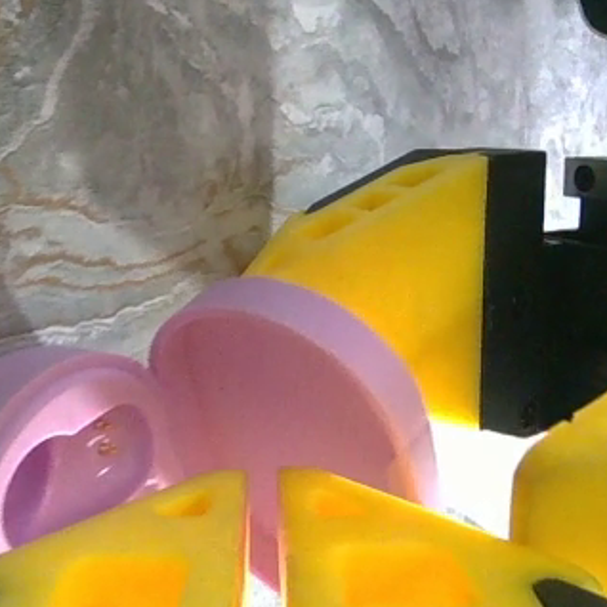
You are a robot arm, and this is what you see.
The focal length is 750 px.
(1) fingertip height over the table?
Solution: approx. 36 millimeters
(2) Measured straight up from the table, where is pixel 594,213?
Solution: approx. 55 millimeters
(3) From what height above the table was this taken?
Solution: approx. 83 millimeters
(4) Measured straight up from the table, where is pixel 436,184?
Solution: approx. 33 millimeters
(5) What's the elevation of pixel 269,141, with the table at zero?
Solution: approx. 0 millimeters
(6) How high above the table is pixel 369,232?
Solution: approx. 26 millimeters
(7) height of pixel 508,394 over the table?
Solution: approx. 44 millimeters
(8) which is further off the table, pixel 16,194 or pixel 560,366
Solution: pixel 560,366
